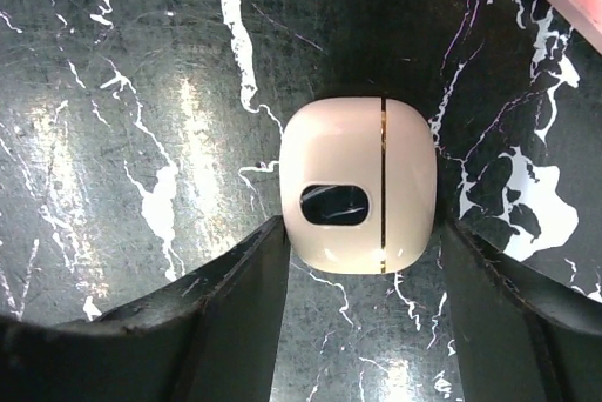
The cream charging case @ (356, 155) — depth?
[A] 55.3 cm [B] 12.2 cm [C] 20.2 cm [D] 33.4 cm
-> [B]
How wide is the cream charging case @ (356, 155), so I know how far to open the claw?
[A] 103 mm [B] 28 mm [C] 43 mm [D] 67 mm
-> [C]
